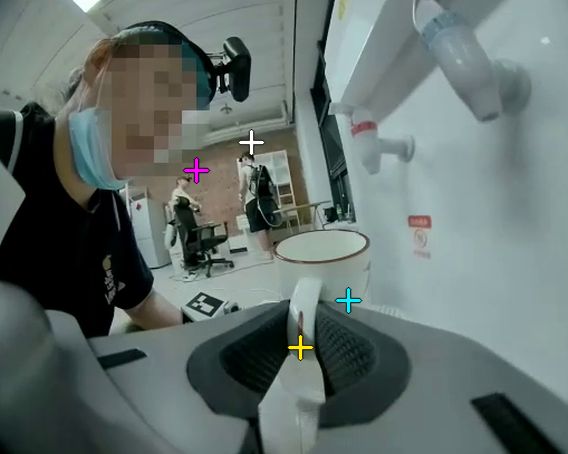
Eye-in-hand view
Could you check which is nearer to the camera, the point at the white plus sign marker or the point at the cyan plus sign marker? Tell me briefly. the point at the cyan plus sign marker
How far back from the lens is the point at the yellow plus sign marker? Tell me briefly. Looks like 0.09 meters.
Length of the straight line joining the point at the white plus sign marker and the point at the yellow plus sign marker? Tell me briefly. My estimate is 4.26 meters.
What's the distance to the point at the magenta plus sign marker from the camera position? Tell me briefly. Approximately 3.85 meters.
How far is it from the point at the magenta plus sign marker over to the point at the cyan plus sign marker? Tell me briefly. Looks like 4.58 meters.
